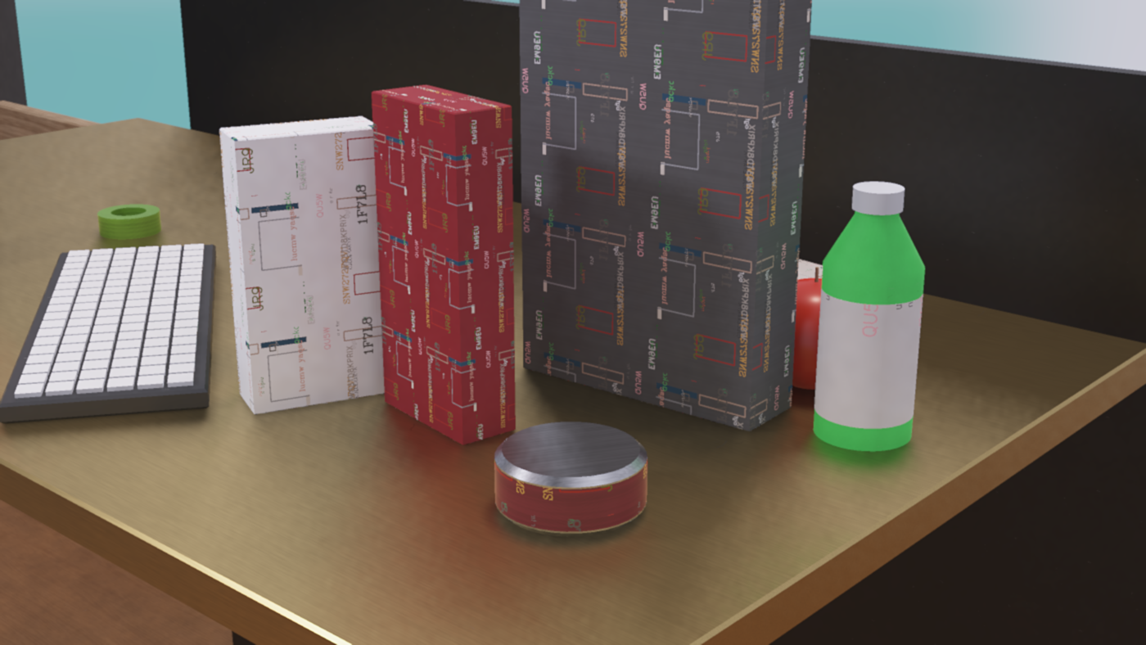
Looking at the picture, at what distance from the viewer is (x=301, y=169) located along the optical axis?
929 mm

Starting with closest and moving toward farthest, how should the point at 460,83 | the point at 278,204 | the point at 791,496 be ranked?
1. the point at 791,496
2. the point at 278,204
3. the point at 460,83

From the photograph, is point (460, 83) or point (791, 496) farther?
point (460, 83)

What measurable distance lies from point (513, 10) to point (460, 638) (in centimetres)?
97.4

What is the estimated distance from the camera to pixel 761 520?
2.689 ft

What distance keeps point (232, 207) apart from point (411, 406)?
0.169 m

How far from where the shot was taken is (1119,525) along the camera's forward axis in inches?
48.76

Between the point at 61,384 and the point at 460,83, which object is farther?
the point at 460,83

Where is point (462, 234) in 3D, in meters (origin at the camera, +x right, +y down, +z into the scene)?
(-0.065, -0.052, 0.876)

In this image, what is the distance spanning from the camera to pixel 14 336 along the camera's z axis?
3.639 feet

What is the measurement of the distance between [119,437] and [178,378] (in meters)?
0.065

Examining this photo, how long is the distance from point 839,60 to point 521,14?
43.6 centimetres

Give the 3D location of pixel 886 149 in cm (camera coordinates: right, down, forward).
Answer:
(27.3, -15.1, 130.0)

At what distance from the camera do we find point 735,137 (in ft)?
2.915

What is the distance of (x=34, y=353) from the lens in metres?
1.026

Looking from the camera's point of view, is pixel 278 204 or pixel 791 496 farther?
pixel 278 204

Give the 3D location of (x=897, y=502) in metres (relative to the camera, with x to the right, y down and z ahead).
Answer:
(0.184, 0.102, 0.842)

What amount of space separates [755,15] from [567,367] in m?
0.285

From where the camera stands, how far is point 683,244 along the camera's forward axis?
932 millimetres

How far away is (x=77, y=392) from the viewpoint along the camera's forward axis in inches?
37.85

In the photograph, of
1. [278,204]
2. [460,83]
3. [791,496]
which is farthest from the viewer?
[460,83]

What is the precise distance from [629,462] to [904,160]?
588 mm

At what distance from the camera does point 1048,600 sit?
1300 mm
